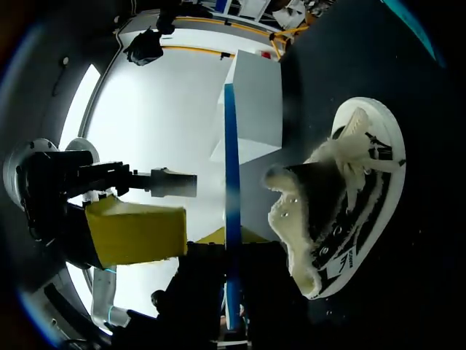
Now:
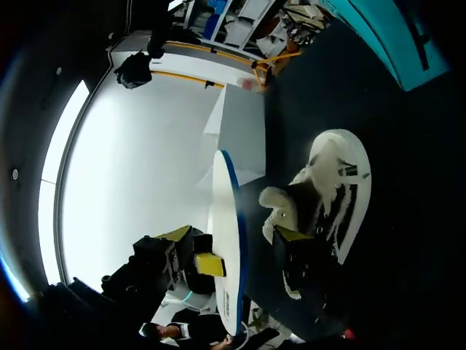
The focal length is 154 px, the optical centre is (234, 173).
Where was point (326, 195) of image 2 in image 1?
[352, 182]
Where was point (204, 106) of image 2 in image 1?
[220, 77]
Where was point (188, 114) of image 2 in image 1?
[203, 87]
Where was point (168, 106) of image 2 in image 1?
[182, 79]
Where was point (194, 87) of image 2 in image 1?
[208, 59]
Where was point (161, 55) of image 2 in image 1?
[171, 31]
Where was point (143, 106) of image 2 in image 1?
[157, 81]
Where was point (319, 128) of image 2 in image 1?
[342, 98]
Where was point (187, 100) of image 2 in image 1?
[202, 73]
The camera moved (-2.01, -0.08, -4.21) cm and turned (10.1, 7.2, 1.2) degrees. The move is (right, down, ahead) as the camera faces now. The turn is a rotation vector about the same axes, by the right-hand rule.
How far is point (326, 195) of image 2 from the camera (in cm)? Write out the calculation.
In image 1: (352, 182)
Lens distortion: too large to triangulate
Estimated depth: about 14.1 cm
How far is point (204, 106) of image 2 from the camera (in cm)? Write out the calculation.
In image 1: (220, 77)
Lens distortion: too large to triangulate
Estimated depth: about 168.3 cm
